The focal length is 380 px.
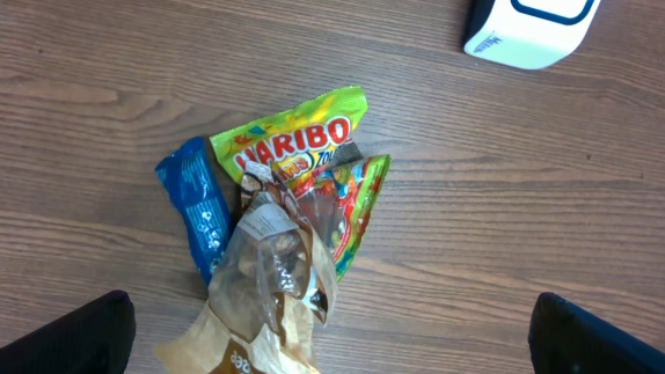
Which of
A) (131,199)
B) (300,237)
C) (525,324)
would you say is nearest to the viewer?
(525,324)

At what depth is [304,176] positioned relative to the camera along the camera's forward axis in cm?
30.8

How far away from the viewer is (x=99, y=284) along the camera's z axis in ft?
1.133

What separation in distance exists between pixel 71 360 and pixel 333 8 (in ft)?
1.163

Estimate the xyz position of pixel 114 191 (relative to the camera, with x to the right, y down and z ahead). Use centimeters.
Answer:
(-20.1, 0.4, 34.2)

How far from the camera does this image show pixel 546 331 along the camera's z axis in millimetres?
85

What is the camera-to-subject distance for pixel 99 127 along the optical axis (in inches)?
13.24

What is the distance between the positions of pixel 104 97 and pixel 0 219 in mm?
143

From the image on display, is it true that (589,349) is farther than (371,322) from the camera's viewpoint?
No

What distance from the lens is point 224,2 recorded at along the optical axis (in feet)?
1.126

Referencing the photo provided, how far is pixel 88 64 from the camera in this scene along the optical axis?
0.332 m

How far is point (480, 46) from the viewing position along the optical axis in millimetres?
352

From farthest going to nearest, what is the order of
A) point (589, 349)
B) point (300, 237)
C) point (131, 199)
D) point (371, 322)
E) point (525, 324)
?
point (371, 322), point (131, 199), point (300, 237), point (525, 324), point (589, 349)

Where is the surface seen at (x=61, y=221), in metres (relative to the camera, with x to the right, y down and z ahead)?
(-0.247, 0.032, 0.337)

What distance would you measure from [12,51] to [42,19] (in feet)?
0.127

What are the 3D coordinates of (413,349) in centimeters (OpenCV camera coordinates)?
(8.3, 16.6, 38.9)

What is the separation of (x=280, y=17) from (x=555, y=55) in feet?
0.836

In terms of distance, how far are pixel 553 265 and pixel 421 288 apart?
14.7 centimetres

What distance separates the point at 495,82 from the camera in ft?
1.250

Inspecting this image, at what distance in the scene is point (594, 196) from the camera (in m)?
0.403

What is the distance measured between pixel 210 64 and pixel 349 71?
0.429 feet

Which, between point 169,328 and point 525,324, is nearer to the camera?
point 525,324

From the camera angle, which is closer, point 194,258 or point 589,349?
point 589,349
